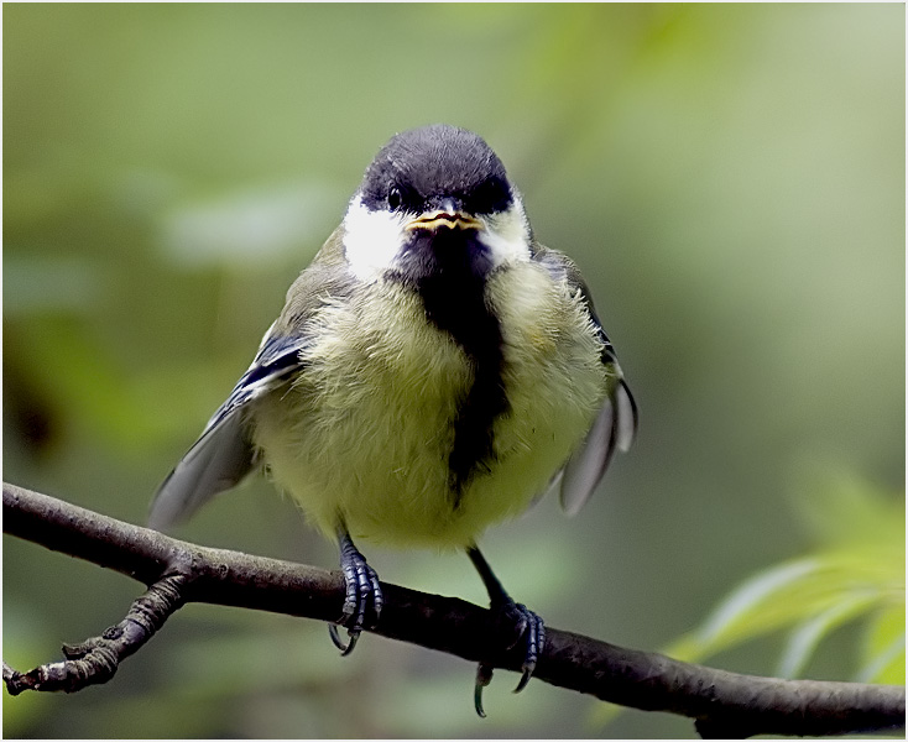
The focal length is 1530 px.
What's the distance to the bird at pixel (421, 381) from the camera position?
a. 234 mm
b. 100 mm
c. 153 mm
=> a.
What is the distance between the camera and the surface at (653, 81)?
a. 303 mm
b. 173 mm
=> a.
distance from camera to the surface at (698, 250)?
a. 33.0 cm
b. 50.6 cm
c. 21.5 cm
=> a.
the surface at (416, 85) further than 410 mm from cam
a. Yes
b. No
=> b.
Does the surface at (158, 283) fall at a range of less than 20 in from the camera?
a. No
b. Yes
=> b.
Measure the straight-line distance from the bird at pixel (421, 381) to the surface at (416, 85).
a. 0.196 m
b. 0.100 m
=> b.
